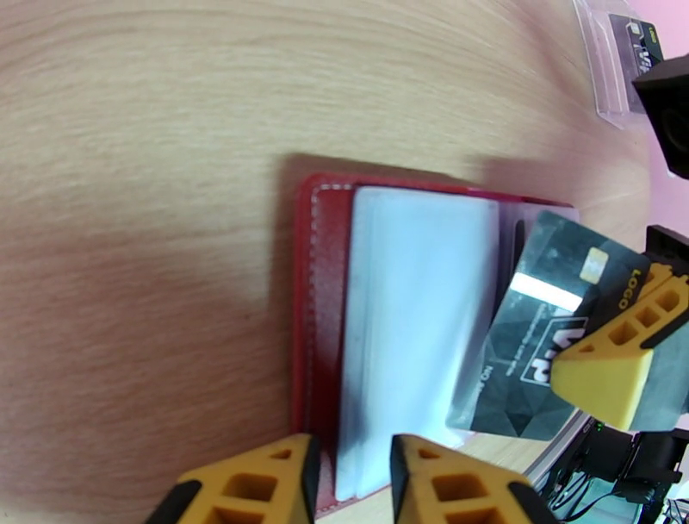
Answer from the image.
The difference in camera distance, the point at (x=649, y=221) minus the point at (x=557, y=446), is 0.142 metres.
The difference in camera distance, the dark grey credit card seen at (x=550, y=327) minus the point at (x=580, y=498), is -0.397 metres.
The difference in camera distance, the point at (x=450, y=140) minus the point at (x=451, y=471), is 0.039 metres.
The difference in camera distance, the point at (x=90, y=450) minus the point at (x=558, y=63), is -0.093 metres.
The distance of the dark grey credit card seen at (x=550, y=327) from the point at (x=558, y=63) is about 0.153 metres.
